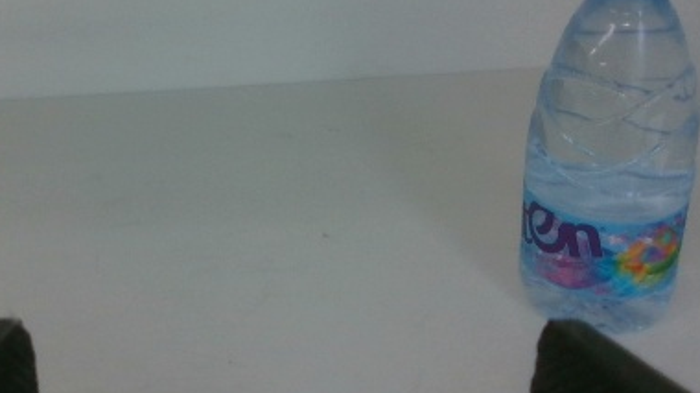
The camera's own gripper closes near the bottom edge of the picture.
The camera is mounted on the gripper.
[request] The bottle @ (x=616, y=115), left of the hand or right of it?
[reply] right
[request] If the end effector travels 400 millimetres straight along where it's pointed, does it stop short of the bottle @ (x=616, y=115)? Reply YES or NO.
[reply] NO
